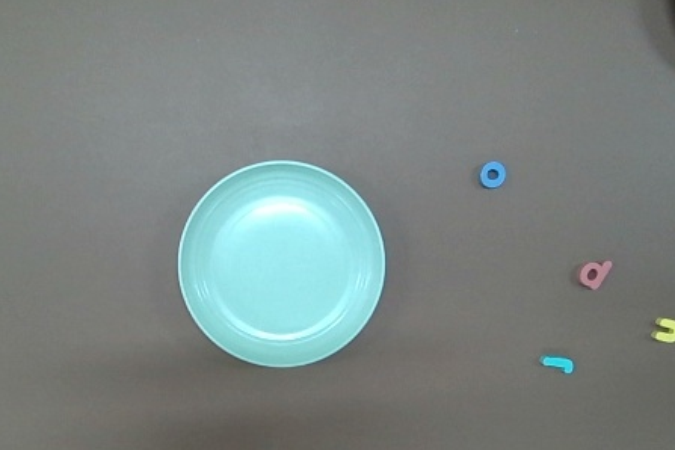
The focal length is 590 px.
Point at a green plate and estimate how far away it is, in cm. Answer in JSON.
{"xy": [283, 251], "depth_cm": 57.9}
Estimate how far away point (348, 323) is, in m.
0.576
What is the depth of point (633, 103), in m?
0.566
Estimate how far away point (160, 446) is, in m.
0.613
